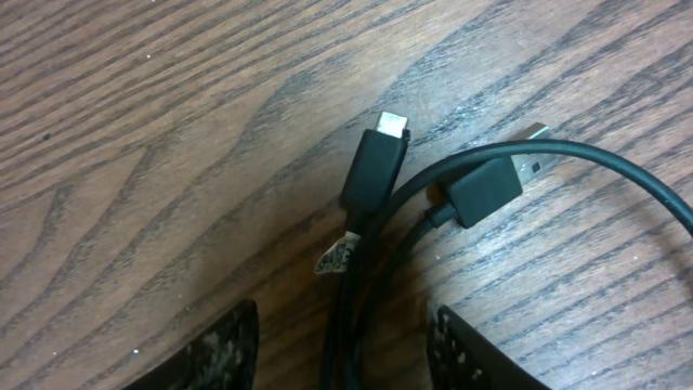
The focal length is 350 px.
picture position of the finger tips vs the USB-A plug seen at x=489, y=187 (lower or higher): Lower.
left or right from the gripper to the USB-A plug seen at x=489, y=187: Right.
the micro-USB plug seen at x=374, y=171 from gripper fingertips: 4 centimeters.
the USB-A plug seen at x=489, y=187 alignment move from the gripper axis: 4 centimeters right, 3 centimeters up.
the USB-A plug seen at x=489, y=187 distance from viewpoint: 9 centimeters.
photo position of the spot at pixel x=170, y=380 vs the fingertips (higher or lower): Lower.
